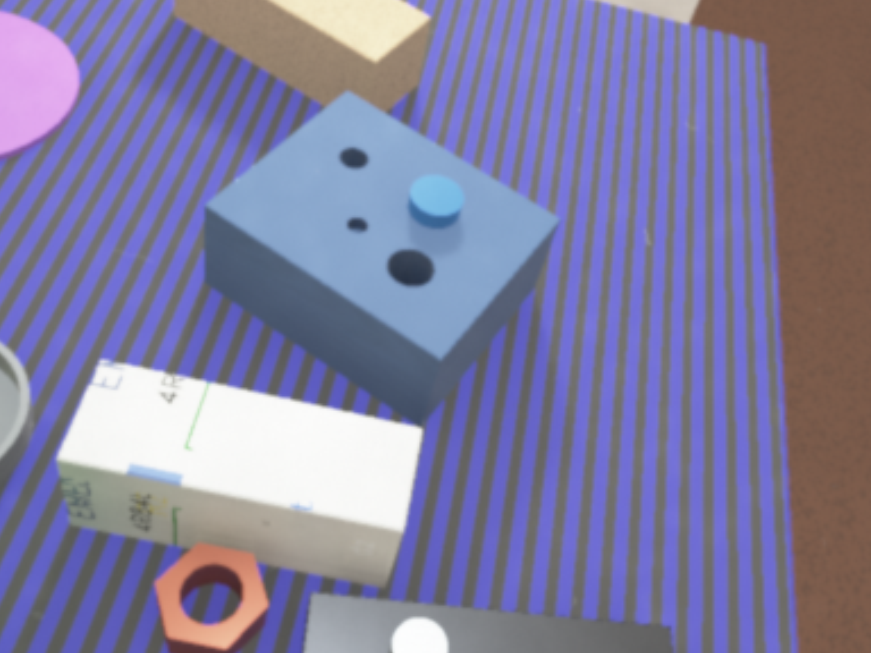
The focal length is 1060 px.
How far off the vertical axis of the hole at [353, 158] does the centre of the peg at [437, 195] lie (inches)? Around 1.6 inches
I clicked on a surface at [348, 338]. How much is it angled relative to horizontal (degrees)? Around 90°
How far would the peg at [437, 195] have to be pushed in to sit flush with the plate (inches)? Around 0.3 inches
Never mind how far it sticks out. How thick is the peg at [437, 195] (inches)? Around 0.8 inches
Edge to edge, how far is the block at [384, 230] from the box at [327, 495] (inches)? Around 1.1 inches
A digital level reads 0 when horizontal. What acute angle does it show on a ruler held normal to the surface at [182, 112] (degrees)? Around 90°
